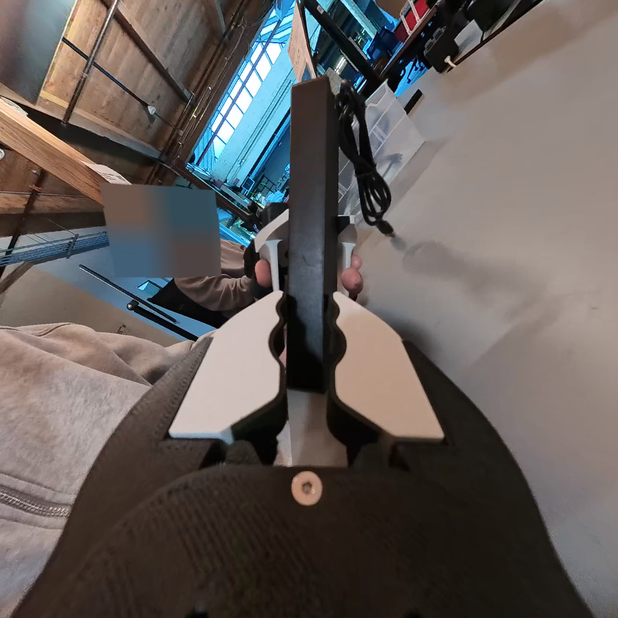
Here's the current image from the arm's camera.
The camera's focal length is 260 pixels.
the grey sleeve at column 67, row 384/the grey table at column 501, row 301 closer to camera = grey table
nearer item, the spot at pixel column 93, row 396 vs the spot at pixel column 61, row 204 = spot at pixel column 93, row 396
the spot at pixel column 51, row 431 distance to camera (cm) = 23
